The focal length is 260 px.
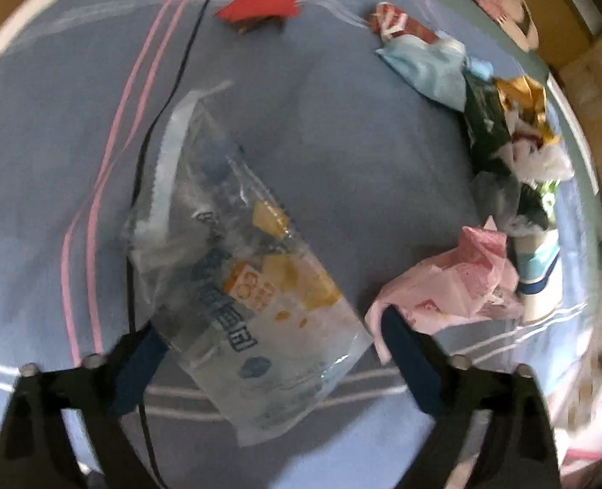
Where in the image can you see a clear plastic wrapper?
(244, 303)

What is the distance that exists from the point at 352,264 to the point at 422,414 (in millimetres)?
123

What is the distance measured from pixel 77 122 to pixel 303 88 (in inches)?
5.95

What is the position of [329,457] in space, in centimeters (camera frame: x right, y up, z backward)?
(2.1, -13.0, -12.2)

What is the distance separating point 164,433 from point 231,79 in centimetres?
21.2

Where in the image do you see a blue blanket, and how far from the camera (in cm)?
(352, 165), 15.2 cm

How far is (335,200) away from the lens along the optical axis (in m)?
0.144

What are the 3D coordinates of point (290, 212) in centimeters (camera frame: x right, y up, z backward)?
(-0.5, 1.7, -13.6)

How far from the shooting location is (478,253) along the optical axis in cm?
10.9

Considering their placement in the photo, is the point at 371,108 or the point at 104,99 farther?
the point at 371,108

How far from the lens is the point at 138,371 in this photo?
0.228ft

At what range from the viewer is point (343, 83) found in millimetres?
163

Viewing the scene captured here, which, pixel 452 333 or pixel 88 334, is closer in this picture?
pixel 88 334

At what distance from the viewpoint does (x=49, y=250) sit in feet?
0.305

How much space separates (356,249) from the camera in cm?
14.3

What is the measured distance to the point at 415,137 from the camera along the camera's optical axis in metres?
0.174

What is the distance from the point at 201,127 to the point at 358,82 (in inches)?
4.75

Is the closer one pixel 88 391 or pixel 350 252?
pixel 88 391

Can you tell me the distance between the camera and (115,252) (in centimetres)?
10.6
